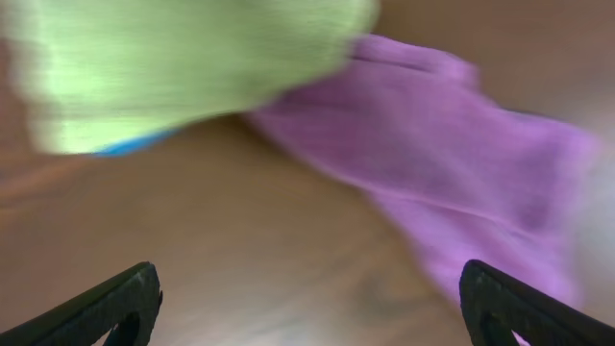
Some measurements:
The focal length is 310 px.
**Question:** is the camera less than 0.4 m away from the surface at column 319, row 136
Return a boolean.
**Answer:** true

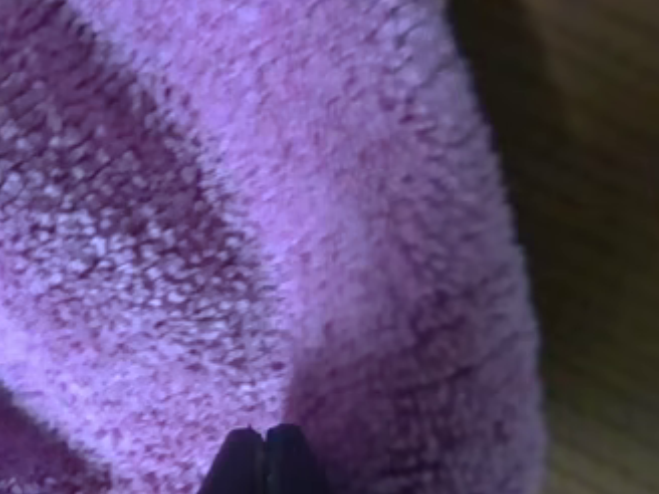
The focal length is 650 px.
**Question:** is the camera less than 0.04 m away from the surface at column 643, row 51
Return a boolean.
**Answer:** false

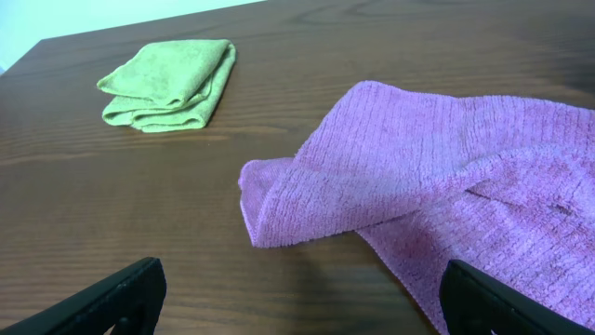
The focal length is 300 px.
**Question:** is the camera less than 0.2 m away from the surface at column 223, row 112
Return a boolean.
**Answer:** false

